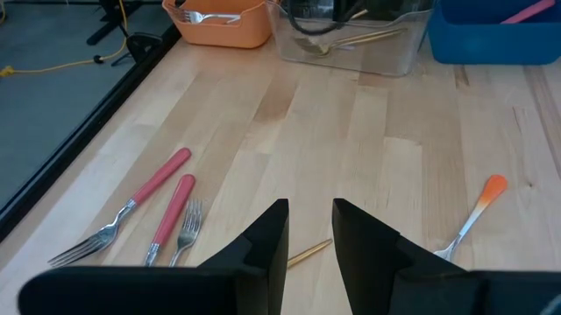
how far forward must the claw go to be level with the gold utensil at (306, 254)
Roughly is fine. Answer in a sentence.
I'd say 15 cm.
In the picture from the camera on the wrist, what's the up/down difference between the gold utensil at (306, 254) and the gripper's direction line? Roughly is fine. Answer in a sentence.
Move 14 cm down.
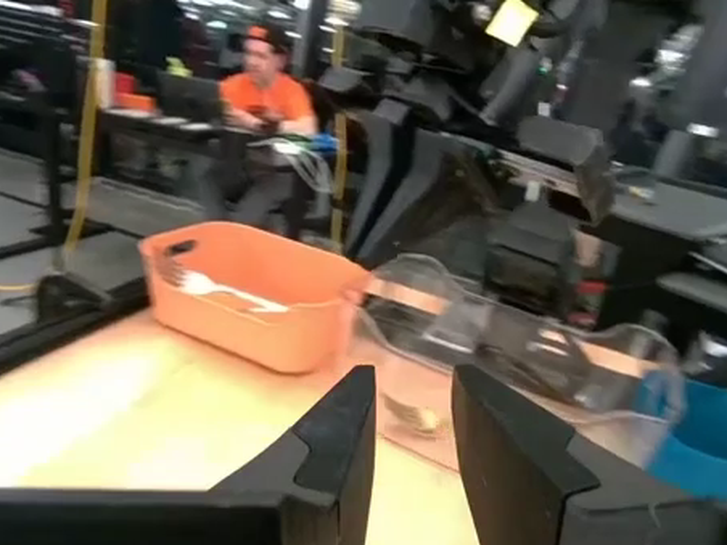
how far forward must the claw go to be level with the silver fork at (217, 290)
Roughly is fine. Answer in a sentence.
I'd say 39 cm.
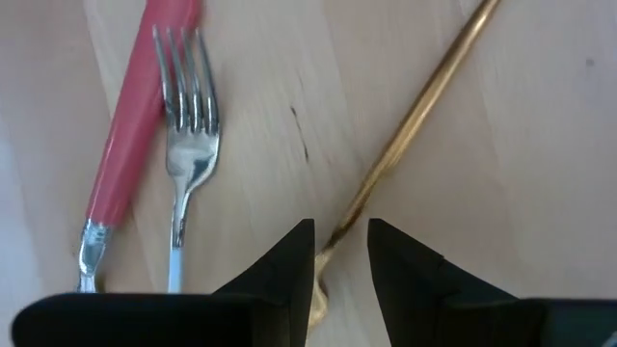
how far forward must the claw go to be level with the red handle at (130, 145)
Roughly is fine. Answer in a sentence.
I'd say 2 cm.
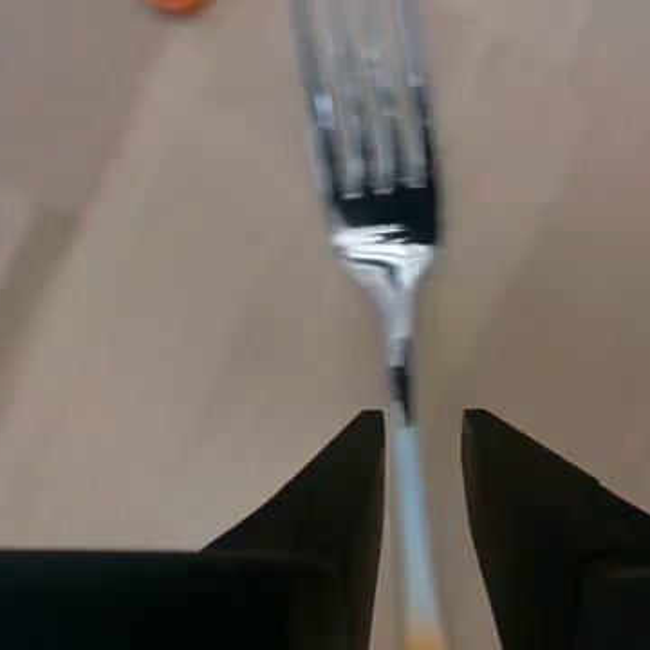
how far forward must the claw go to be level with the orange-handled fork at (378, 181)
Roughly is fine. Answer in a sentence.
I'd say 4 cm.
